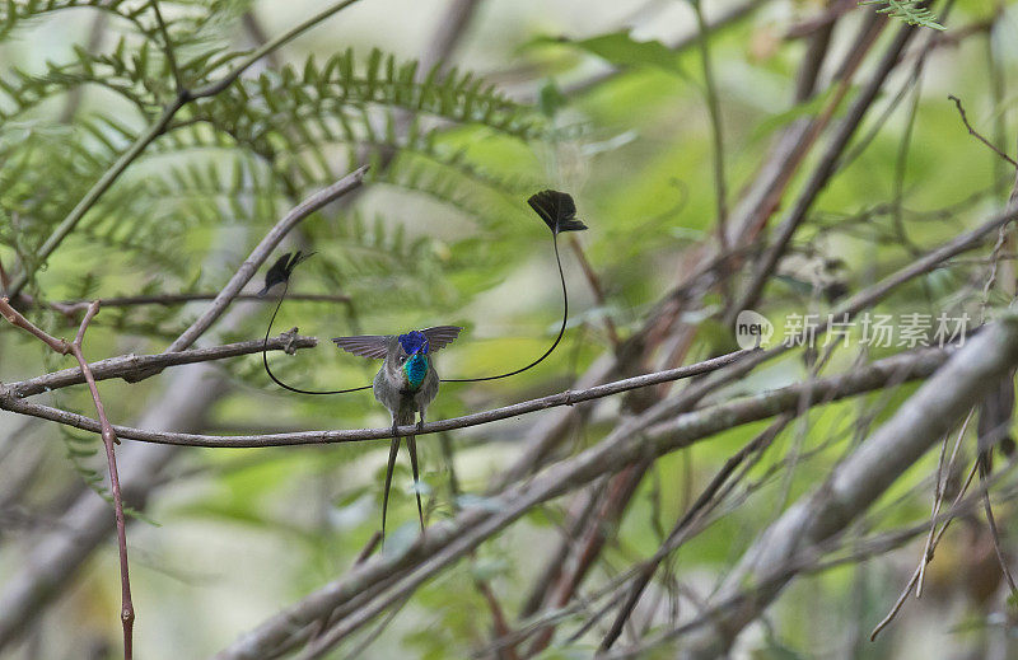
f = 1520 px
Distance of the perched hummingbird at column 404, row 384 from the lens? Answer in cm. about 63.5 centimeters
